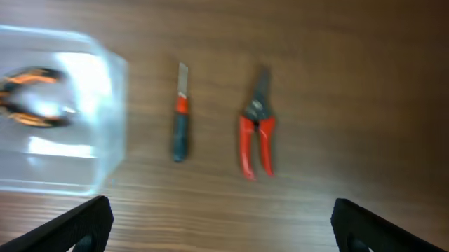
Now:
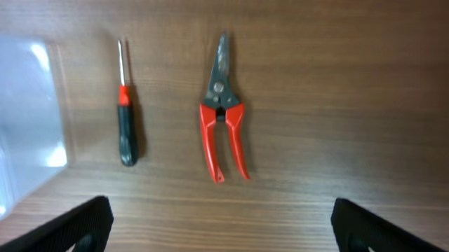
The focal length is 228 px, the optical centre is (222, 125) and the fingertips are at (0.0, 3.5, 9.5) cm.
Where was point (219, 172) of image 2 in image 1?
[250, 170]
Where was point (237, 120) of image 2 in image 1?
[269, 130]
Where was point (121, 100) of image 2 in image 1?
[178, 108]
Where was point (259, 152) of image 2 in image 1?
[281, 156]
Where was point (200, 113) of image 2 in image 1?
[240, 123]
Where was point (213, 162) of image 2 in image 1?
[247, 161]
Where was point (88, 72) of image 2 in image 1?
[150, 84]
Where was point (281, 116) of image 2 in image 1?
[299, 129]
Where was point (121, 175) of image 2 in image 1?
[168, 170]
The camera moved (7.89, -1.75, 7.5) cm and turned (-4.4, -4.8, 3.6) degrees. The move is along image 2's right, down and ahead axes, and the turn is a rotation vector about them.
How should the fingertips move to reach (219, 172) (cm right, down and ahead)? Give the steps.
In image 1: (250, 170)
Lens distortion: small
Without the rotation = (250, 170) rotated by (4.4, 4.8, -3.6) degrees = (271, 150)
Disparity in x = 271 − 219 = 52 px
Pixels from centre = 271 − 222 = 49 px
Depth = (focal length × move right − pixels from centre × move ahead) / disparity = (228 × 7.89 − 49 × 7.5) / 52 = (1798.92 − 367.5) / 52 = 1431.42 / 52 = 27.5 cm
Right of the camera = (x − centre x) × depth / focal length = (219 − 222) × 27.5 / 228 = -0.4 cm
Down from the camera = (y − centre y) × depth / focal length = (172 − 125) × 27.5 / 228 = 5.7 cm
From the fingertips = (right, down, depth) − fingertips = (-0.4, 5.7, 27.5) − (0.0, 3.5, 9.5) = (-0.4, 2.2, 18.0) cm
Between the fingers? no
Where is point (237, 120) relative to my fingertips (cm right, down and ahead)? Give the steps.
In image 1: (269, 130)
Lens distortion: small
Without the rotation = (269, 130) rotated by (4.4, 4.8, -3.6) degrees = (289, 109)
Disparity in x = 289 − 237 = 52 px
Pixels from centre = 289 − 222 = 67 px
Depth = (focal length × move right − pixels from centre × move ahead) / disparity = (228 × 7.89 − 67 × 7.5) / 52 = (1798.92 − 502.5) / 52 = 1296.42 / 52 = 24.9 cm
Right of the camera = (x − centre x) × depth / focal length = (237 − 222) × 24.9 / 228 = 1.6 cm
Down from the camera = (y − centre y) × depth / focal length = (120 − 125) × 24.9 / 228 = -0.5 cm
From the fingertips = (right, down, depth) − fingertips = (1.6, -0.5, 24.9) − (0.0, 3.5, 9.5) = (1.6, -4.0, 15.4) cm
Between the fingers? no
